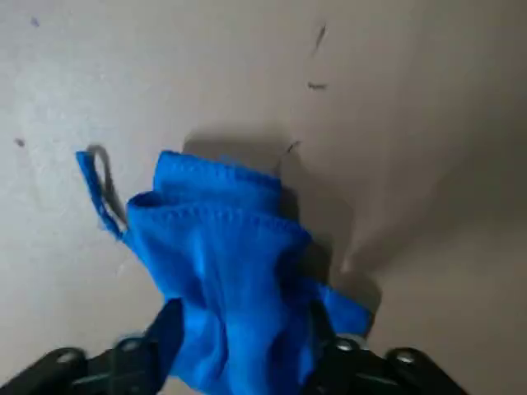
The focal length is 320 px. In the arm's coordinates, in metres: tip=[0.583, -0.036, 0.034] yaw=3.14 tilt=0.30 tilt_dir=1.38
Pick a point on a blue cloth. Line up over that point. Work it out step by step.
Blue cloth: pixel (211, 239)
Going straight down, the gripper lands at: (247, 310)
Gap right in the image ≈ -0.012 m
Gap up in the image ≈ 0.046 m
Image right, in the arm's axes = (cos(yaw), sin(yaw)) = (cos(3.14), sin(3.14)) = (-1.000, 0.002)
Image up, in the arm's axes = (-sin(yaw), cos(yaw)) = (-0.002, -1.000)
Move = gap right × image right + gap up × image up = -0.012 × (-1.000, 0.002) + 0.046 × (-0.002, -1.000) = (0.012, -0.046) m
Goal = tip + move = (0.583, -0.036) + (0.012, -0.046) = (0.595, -0.082) m
Length of the move = √(0.012² + (-0.046)²) = 0.048 m
Already lined up (within 0.02 m)? 0.048 ≥ 0.02, so no
